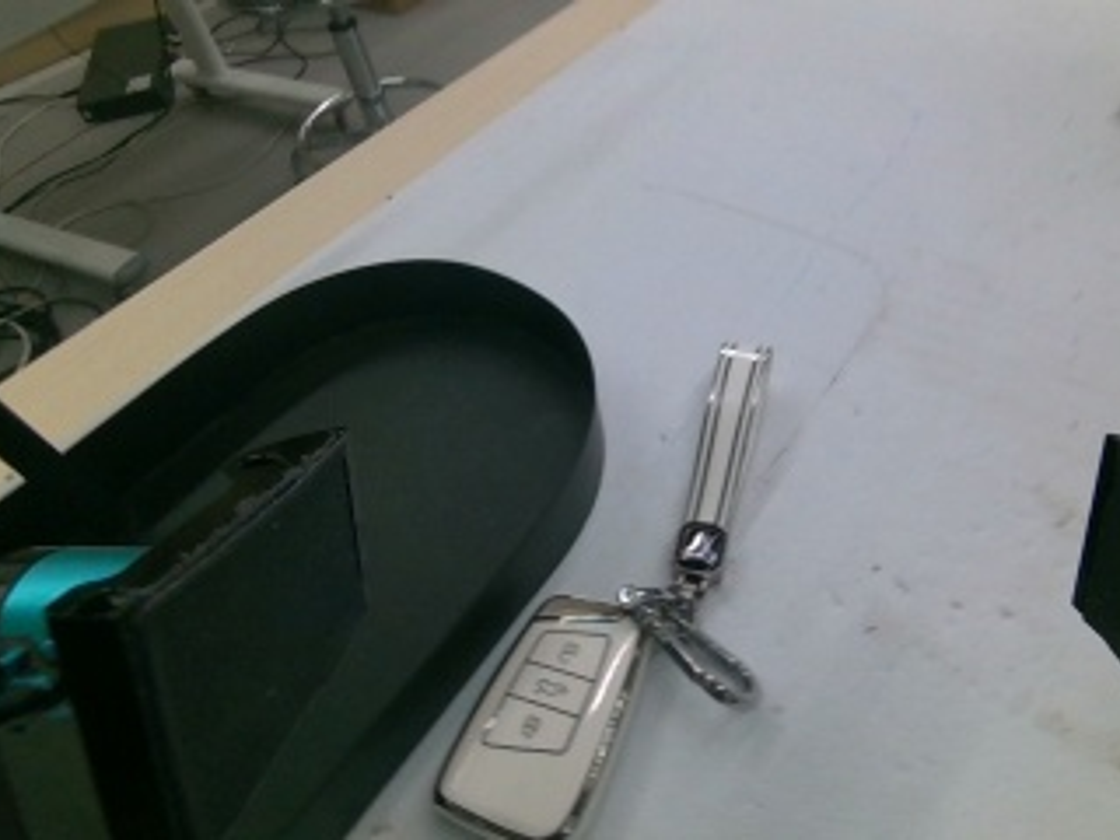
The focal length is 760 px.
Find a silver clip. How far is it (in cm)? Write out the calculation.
Pixel: (656, 607)
Edge pixels: (641, 589), (750, 698)
Span in the image = √((750 - 641)² + (698 - 589)²) = 154 px
Actual span ≈ 4.3 cm
Distance = focal length · actual span / span in the image = 760 · 4.3 / 154 = 21.2 cm
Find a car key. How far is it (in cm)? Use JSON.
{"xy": [526, 764], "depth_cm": 19.5}
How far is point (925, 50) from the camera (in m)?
0.435
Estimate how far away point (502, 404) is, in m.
0.290
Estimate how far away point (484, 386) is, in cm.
29.6
